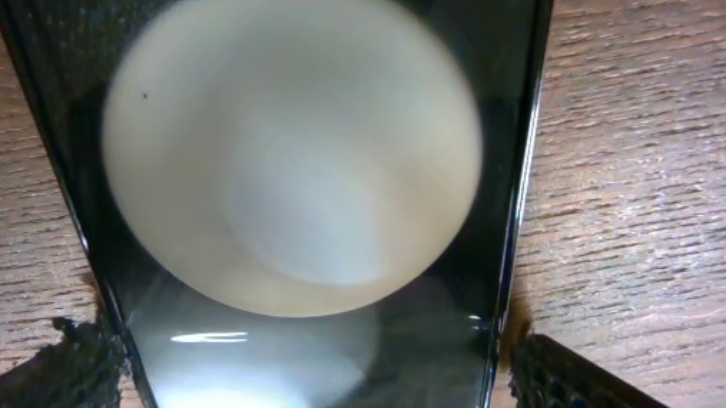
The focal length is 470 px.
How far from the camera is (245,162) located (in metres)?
0.07

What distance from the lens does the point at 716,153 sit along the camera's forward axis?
8.5 cm

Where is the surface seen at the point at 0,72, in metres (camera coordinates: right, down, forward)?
(-0.057, -0.021, 0.068)

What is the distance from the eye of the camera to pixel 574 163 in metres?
0.08

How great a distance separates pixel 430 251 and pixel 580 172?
0.098ft

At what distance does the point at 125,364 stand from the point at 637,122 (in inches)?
4.25

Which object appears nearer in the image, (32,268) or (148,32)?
(148,32)

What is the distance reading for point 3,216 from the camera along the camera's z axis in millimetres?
80

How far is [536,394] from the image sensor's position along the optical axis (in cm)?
9.5

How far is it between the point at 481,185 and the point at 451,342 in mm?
35

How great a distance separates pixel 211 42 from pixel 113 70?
0.052 feet

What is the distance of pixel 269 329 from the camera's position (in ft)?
0.29

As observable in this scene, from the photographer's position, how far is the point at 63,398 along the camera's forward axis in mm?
72

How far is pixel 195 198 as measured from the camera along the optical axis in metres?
0.07

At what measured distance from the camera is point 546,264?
0.310 ft

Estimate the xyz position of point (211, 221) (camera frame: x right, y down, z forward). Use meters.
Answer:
(-0.026, 0.003, 0.077)

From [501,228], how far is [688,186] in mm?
35

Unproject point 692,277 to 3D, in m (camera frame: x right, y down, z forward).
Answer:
(0.066, 0.015, 0.099)

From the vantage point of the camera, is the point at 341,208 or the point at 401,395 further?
the point at 401,395

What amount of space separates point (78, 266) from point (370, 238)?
57mm
